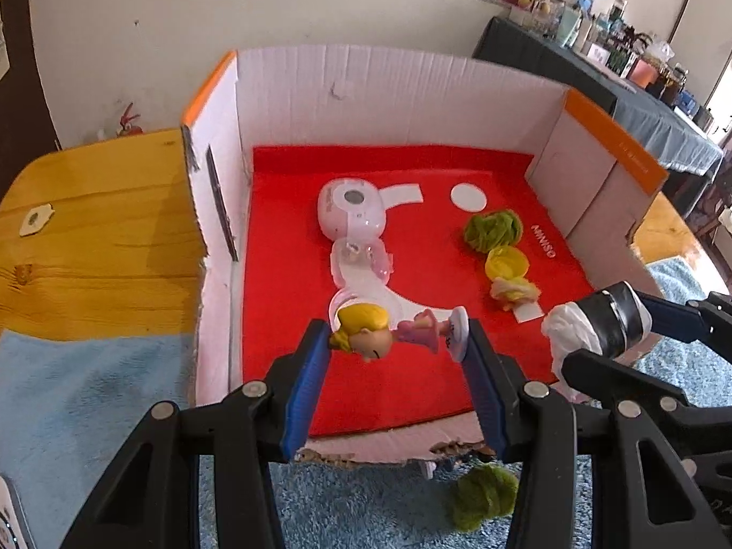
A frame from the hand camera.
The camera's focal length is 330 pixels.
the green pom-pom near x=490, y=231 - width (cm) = 2.4
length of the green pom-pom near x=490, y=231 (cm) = 4.5
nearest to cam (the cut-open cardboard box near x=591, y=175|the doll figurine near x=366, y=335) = doll figurine
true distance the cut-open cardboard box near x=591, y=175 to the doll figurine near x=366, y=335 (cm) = 23.2
